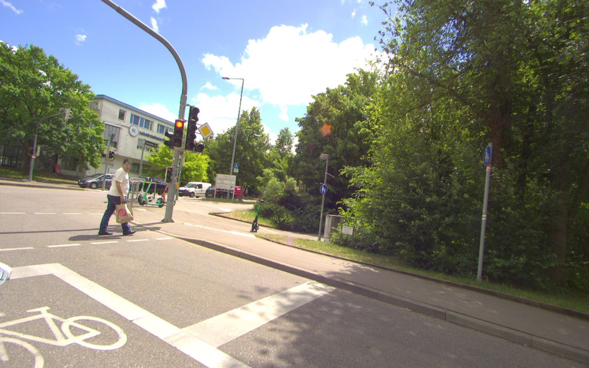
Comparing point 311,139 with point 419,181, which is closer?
point 419,181

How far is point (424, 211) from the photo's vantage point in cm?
756

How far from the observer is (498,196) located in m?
7.05

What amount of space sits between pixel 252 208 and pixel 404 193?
14706 millimetres

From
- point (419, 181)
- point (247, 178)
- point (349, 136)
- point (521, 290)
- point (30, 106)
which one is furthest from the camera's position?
point (30, 106)

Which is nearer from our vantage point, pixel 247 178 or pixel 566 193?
pixel 566 193

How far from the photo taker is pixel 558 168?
7.74 metres

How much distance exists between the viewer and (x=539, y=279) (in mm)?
6693

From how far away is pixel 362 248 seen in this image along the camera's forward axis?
11646 mm

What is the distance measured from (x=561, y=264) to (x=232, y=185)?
2132cm

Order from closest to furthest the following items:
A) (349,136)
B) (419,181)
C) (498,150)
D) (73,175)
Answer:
(419,181) → (498,150) → (349,136) → (73,175)

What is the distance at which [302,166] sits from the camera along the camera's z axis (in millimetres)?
23942

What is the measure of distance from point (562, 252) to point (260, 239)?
8135 mm

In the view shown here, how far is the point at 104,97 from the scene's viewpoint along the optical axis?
3754 centimetres

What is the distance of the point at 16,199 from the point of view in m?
11.0

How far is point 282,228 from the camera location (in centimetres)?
1873

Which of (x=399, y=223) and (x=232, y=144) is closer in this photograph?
(x=399, y=223)

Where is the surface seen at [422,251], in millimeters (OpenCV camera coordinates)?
(3403, 1545, 8153)

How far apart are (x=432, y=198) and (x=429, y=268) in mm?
1963

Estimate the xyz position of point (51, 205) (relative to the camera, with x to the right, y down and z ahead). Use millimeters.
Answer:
(-8689, 440, 10745)

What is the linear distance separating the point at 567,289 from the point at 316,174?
1680 centimetres

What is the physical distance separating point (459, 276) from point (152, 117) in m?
46.4

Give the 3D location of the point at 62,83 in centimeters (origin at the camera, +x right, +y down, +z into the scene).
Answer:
(-2235, -1001, 2902)
